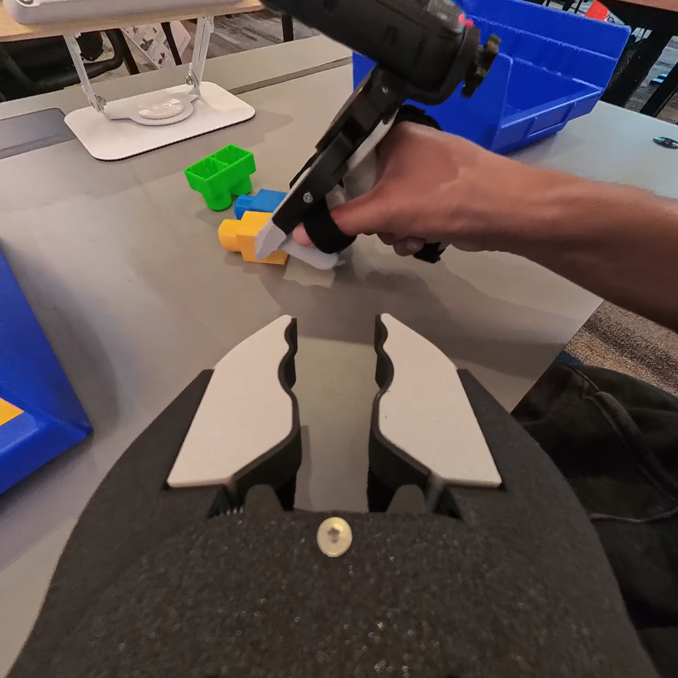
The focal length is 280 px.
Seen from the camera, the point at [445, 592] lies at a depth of forty-three millimetres.
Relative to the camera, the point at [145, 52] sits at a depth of one thousand six hundred eighty-one millimetres.
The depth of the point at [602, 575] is forty-eight millimetres.
